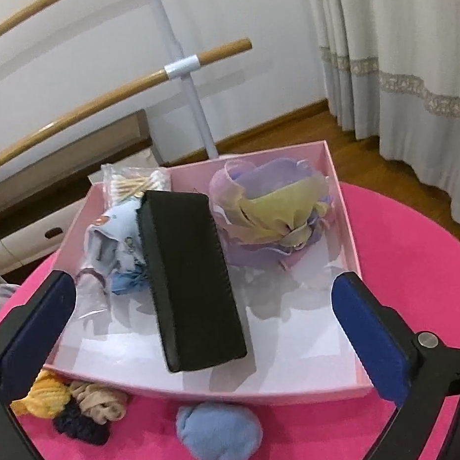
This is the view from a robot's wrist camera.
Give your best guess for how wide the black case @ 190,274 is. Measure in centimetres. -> 5.9 cm, roughly.
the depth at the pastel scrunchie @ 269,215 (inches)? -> 8.5 in or so.
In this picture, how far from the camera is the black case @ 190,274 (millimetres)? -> It's roughly 209 mm from the lens.
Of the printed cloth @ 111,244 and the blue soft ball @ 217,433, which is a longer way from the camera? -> The printed cloth.
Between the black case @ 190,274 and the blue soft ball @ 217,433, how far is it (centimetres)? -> They're about 11.2 cm apart.
